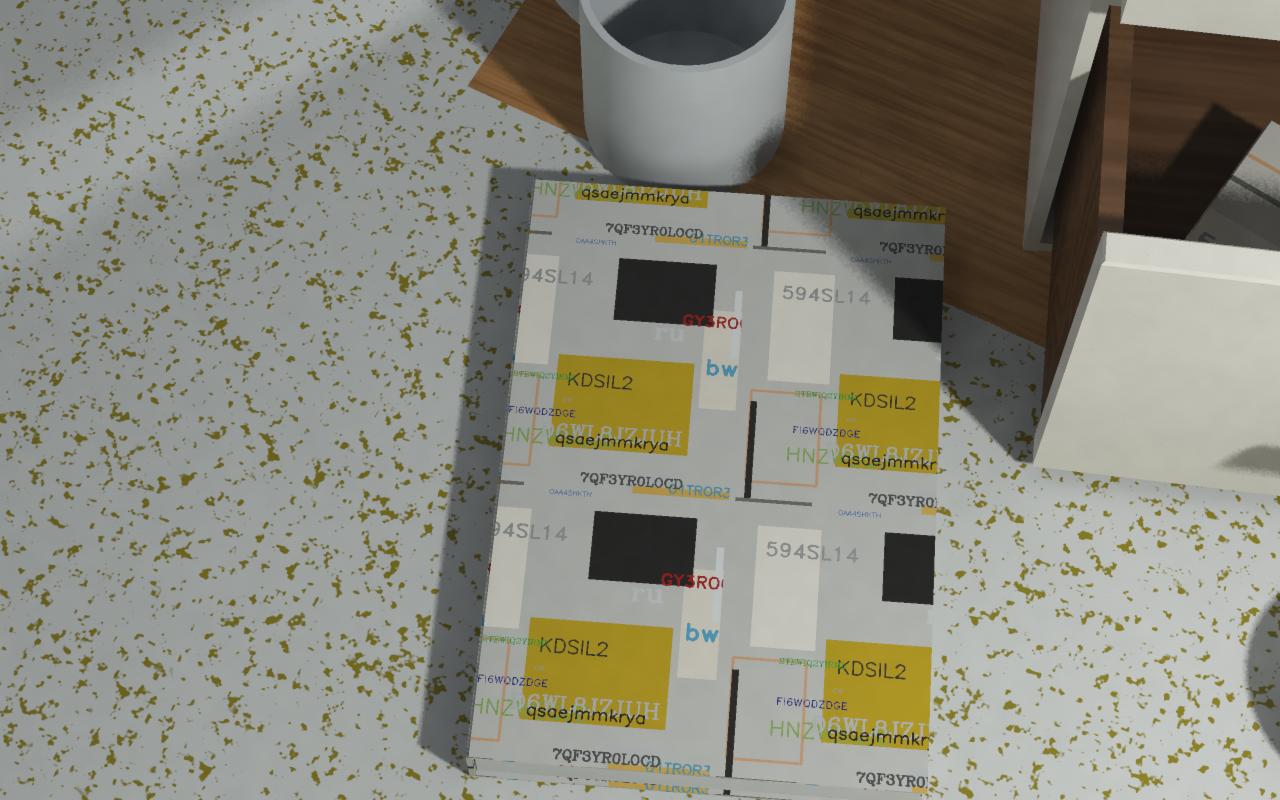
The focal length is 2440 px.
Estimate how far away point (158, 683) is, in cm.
84.8
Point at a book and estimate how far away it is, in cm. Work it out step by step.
Pixel: (716, 498)
Edges: (498, 479), (935, 508)
Size in pixels = sqrt((935 - 498)**2 + (508 - 479)**2) = 438 px
Physical size ~ 15.4 cm
Depth = focal length * physical size / size in pixels = 2440 * 15.4 / 438 = 85.8 cm
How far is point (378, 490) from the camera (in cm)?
87.9
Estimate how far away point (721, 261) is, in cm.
89.5
